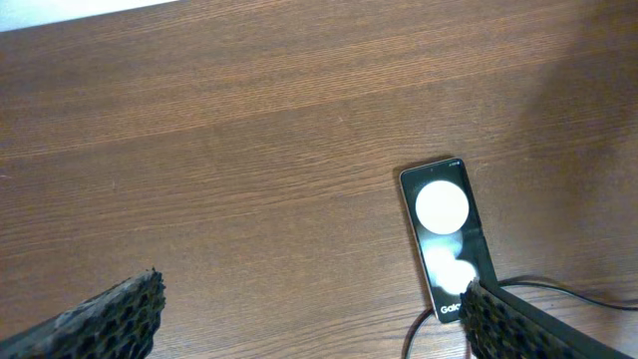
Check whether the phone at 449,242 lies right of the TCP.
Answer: yes
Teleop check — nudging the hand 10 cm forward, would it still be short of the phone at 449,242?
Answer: yes
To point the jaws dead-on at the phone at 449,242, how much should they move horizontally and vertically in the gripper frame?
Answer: right 13.7 cm, down 13.7 cm
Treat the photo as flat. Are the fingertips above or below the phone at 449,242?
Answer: below
